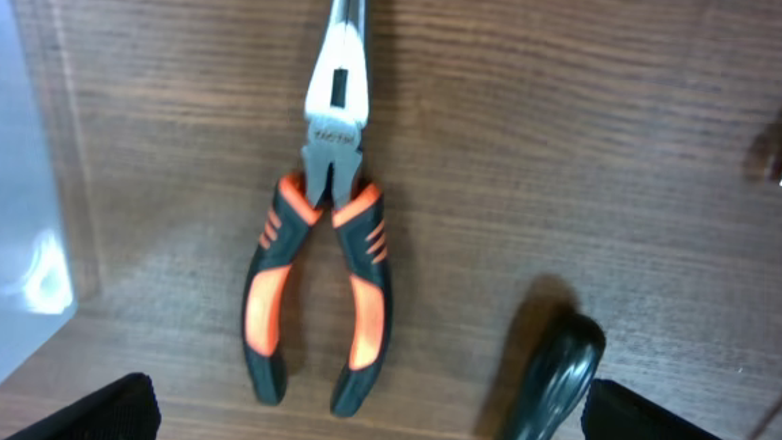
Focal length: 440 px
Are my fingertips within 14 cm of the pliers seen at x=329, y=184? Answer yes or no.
Yes.
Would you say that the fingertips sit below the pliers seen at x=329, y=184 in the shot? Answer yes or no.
Yes.
